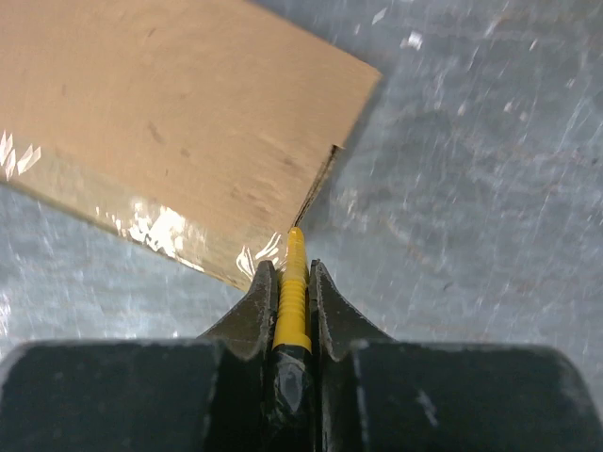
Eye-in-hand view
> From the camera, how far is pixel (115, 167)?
21.0 cm
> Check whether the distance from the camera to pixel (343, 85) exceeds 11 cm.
Yes
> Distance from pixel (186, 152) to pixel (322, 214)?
8.7 cm
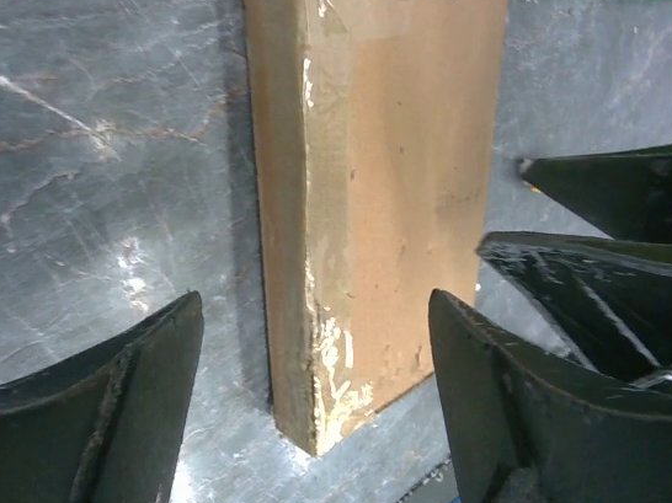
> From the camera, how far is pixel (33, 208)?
14.5 cm
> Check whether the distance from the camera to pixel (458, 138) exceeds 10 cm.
Yes
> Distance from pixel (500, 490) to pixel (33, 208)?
14.7 cm
